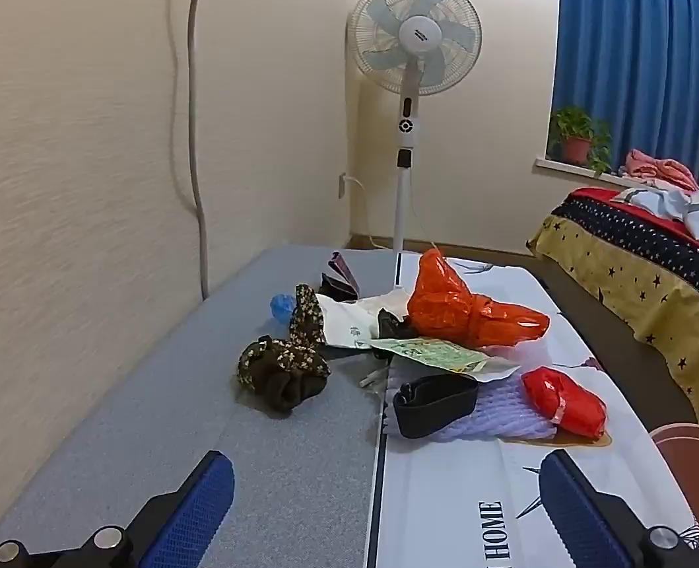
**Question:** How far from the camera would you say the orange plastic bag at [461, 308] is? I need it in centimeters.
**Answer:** The camera is 38.3 centimeters from the orange plastic bag at [461, 308].

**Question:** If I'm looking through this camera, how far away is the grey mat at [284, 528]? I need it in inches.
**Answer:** Its depth is about 8.2 inches.

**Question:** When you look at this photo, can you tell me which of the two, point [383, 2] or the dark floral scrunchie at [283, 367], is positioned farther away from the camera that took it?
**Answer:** My answer is point [383, 2].

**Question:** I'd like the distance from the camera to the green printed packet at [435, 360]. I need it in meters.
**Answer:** Maybe 0.324 meters.

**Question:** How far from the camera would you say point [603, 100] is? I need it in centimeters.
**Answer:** Somewhere near 186.2 centimeters.

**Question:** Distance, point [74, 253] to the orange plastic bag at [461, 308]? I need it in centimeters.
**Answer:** The distance is about 34.9 centimeters.

